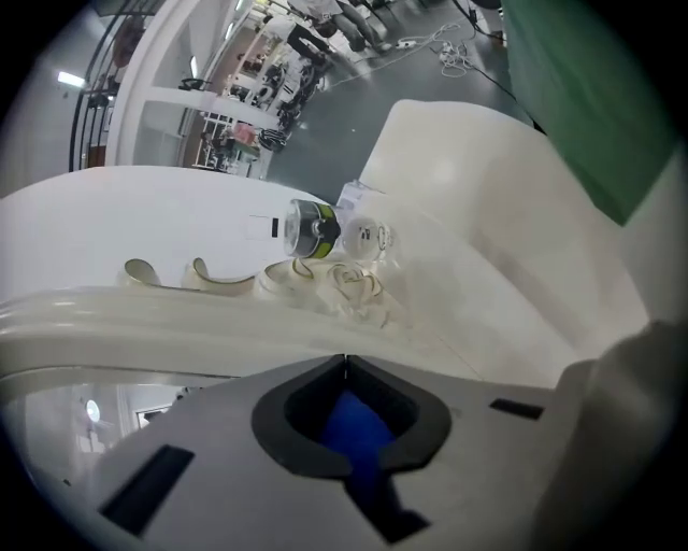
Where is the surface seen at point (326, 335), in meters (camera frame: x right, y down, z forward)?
(-0.014, 0.046, 0.119)

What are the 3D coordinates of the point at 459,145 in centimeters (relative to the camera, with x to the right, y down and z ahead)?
(21.1, -23.7, 21.2)

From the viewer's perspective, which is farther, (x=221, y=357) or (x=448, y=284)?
(x=448, y=284)

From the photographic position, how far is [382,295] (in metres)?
0.235

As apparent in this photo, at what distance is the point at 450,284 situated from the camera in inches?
8.26

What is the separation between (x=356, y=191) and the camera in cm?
34.0

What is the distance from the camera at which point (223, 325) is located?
86mm

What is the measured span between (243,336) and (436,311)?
241 mm

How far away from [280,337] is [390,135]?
0.475m

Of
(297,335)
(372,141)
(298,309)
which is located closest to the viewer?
(297,335)

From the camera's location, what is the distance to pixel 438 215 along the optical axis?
0.826ft

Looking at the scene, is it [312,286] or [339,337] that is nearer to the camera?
[339,337]

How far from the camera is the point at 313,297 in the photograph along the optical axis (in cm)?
17.5

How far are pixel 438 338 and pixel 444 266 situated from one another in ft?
0.353

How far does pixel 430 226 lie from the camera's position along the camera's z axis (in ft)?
0.756

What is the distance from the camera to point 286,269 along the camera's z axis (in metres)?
0.191

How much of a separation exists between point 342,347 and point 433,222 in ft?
0.743
